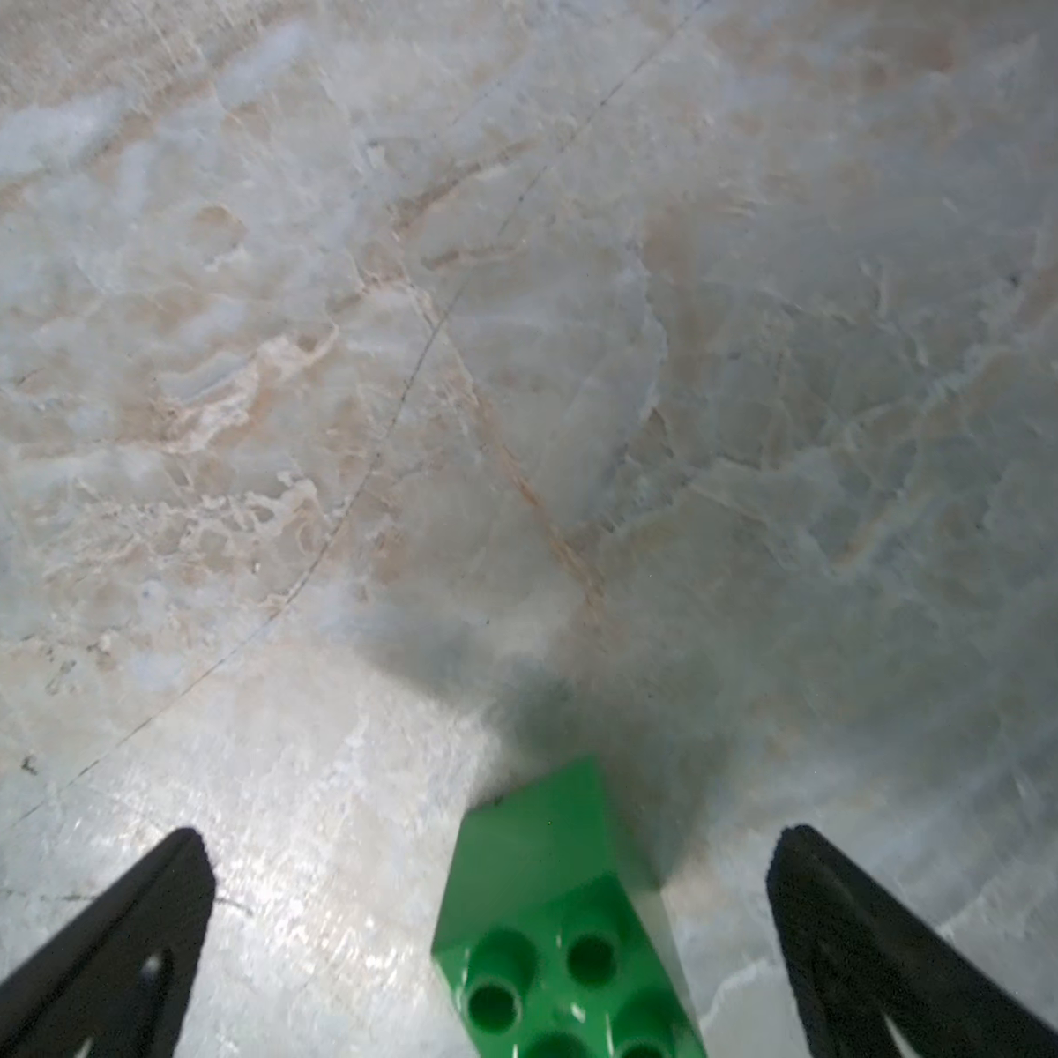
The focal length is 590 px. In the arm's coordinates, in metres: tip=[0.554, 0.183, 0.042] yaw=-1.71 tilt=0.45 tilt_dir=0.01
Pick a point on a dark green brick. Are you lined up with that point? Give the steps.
Dark green brick: at (550, 880)
Going straight down, the gripper lands at: (491, 768)
Error right in the picture ≈ 0.011 m
Error up in the picture ≈ -0.002 m
Picture right, in the arm's axes = (cos(yaw), sin(yaw)) = (cos(-1.71), sin(-1.71)) = (-0.139, -0.990)
Picture up, in the arm's axes = (-sin(yaw), cos(yaw)) = (0.990, -0.139)
Move = error right · picture right + error up · picture up = 0.011 · (-0.139, -0.990) + (-0.002) · (0.990, -0.139) = (-0.004, -0.011) m
New position = tip + move = (0.554, 0.183) + (-0.004, -0.011) = (0.550, 0.172) m
Length of the move = √((-0.004)² + (-0.011)²) = 0.012 m
Lined up (within 0.02 m)? 0.012 < 0.02, so yes
